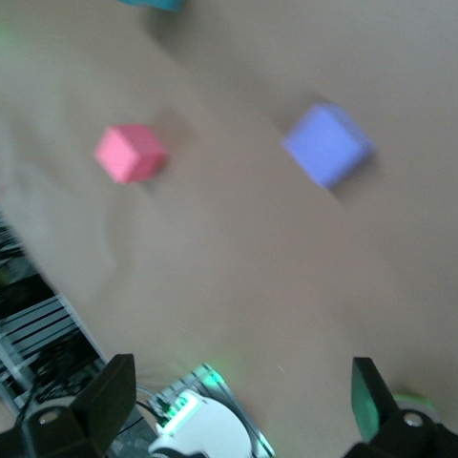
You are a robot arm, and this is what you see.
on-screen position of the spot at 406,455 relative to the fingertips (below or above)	below
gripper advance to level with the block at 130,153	36.1cm
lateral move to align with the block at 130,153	left 18.0cm
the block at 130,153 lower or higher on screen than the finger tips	higher
